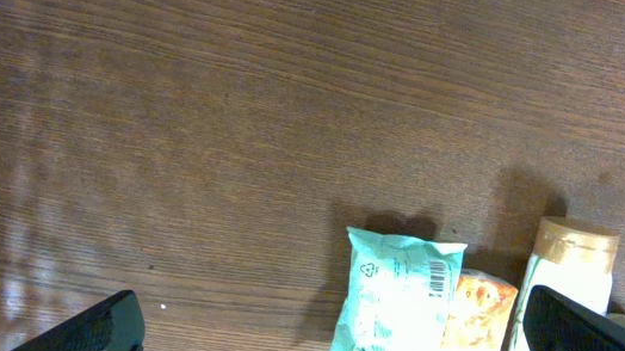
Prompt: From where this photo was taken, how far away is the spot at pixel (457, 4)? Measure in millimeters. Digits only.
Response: 262

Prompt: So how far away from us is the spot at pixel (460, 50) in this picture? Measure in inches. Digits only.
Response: 10.5

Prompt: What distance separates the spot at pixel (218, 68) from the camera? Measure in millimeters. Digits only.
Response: 259

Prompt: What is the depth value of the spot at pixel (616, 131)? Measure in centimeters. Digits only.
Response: 27.8

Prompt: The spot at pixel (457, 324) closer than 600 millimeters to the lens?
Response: Yes

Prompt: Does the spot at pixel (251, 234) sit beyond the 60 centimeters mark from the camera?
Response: No

